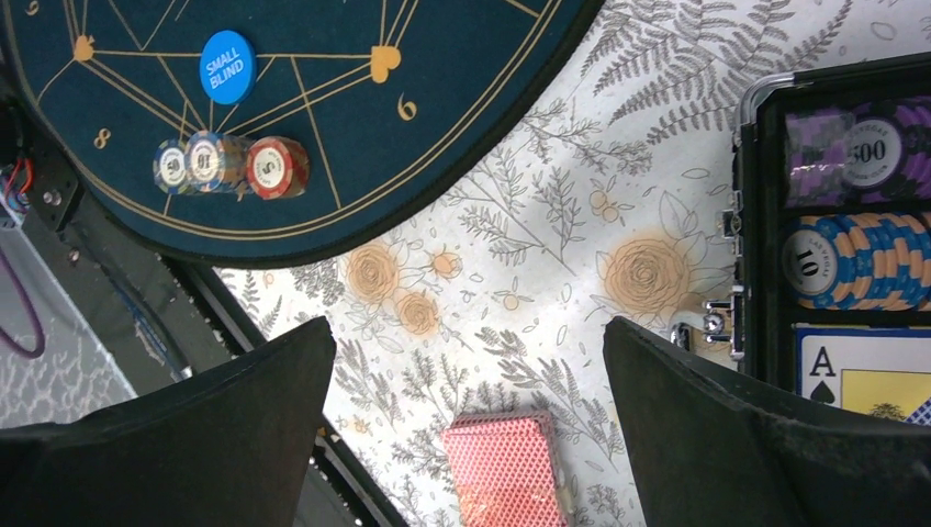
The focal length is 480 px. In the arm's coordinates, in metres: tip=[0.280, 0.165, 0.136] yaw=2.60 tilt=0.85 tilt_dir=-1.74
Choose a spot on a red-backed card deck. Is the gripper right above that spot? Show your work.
Red-backed card deck: pixel (505, 466)
Where the gripper would land: (559, 279)
Offset right in the picture ≈ -0.026 m
Offset up in the picture ≈ -0.107 m
Picture right, in the arm's axes = (cos(yaw), sin(yaw)) = (cos(2.60), sin(2.60)) = (-0.857, 0.516)
Picture up, in the arm's axes = (-sin(yaw), cos(yaw)) = (-0.516, -0.857)
Move = offset right * picture right + offset up * picture up = -0.026 * (-0.857, 0.516) + (-0.107) * (-0.516, -0.857) = (0.077, 0.078) m
Goal = tip + move = (0.280, 0.165) + (0.077, 0.078) = (0.357, 0.243) m
Distance to move = sqrt(0.077^2 + 0.078^2) = 0.110 m
Lined up (within 0.02 m)? 0.110 >= 0.02, so no
